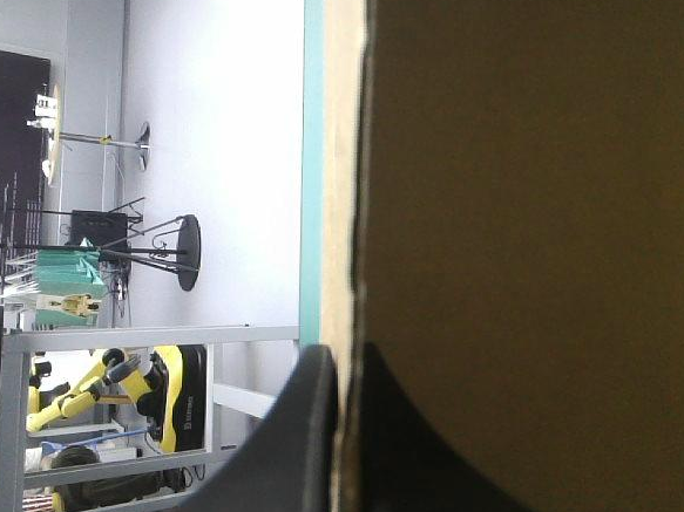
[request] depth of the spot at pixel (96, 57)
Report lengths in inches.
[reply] Roughly 212.7 in from the viewpoint.
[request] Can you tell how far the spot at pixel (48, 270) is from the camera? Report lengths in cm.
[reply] I'd say 345.9 cm.
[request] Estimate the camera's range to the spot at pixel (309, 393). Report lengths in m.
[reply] Roughly 0.095 m from the viewpoint.
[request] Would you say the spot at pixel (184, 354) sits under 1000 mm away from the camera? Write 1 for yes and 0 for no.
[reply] 0
